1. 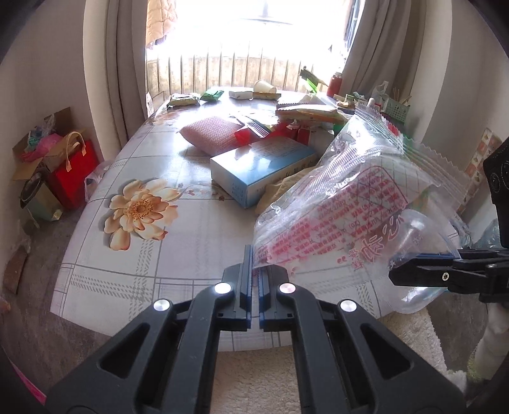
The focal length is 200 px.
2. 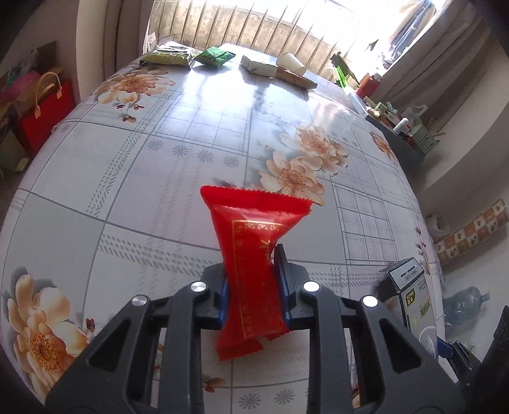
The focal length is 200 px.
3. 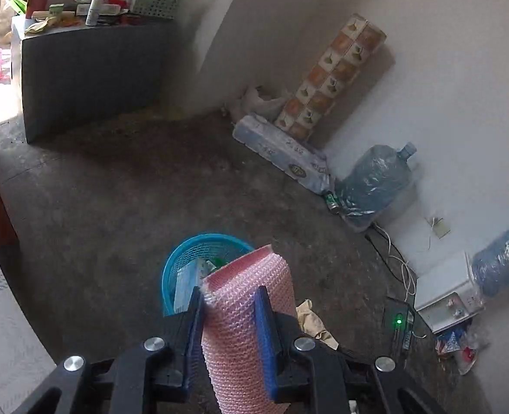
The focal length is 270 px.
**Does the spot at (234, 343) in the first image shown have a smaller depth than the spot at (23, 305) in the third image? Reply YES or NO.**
YES.

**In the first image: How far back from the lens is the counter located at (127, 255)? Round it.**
Approximately 0.15 m.

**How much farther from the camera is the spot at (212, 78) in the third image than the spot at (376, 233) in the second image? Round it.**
0.88 m.

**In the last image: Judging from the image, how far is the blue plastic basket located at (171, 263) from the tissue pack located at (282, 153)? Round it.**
Approximately 0.83 m.

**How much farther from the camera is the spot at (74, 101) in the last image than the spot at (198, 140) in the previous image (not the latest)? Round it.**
0.55 m.

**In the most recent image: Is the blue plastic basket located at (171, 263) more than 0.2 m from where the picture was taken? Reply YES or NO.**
YES.

